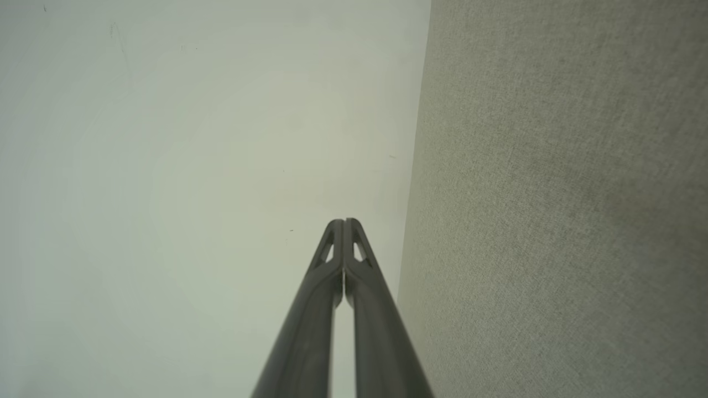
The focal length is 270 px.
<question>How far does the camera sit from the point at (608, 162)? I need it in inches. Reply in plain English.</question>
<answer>The camera is separated from the point at (608, 162) by 5.0 inches.</answer>
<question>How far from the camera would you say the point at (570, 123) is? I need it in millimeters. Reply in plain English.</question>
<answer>From the lens, the point at (570, 123) is about 146 millimeters away.</answer>
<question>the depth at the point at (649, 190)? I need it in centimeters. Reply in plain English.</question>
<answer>The point at (649, 190) lies at roughly 11.1 centimeters from the camera.</answer>
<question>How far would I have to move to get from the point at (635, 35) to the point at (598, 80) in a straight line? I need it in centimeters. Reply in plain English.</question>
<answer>Taking depth into account, the point at (635, 35) and the point at (598, 80) are 2.3 centimeters apart.</answer>
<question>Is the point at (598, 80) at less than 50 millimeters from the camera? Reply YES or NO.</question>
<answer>NO</answer>
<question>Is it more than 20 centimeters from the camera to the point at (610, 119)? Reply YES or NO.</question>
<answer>NO</answer>
